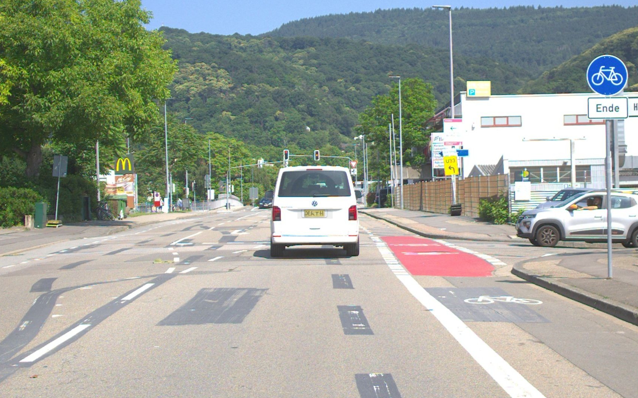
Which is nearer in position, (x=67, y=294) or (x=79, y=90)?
(x=67, y=294)

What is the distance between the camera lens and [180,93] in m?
59.7

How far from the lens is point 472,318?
15000mm

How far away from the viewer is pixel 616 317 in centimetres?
1531

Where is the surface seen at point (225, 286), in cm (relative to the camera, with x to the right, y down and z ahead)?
(-147, 137, 2022)

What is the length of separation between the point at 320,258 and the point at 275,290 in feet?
27.4

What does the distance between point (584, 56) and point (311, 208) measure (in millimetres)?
8921

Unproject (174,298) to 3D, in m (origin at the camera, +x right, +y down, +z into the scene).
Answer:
(-2.03, 1.38, 18.03)

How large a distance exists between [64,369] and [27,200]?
4302cm

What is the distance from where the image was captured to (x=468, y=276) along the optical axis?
22.4 metres

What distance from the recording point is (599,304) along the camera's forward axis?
1639 cm

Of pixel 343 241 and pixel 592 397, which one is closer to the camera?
pixel 592 397

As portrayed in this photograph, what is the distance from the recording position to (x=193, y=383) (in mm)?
10039

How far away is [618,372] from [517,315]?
4839mm

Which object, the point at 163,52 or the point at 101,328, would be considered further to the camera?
the point at 163,52

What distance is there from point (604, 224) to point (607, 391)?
2318cm

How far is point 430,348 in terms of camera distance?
40.6ft

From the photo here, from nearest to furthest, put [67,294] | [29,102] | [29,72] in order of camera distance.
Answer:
[67,294] < [29,72] < [29,102]

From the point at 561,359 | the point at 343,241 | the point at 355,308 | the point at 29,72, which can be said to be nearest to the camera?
the point at 561,359

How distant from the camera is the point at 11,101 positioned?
175 ft

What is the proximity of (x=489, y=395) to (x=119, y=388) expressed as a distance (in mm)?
2824

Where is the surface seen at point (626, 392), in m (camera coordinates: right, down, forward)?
(2.37, 1.48, 9.88)

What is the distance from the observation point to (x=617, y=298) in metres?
16.3
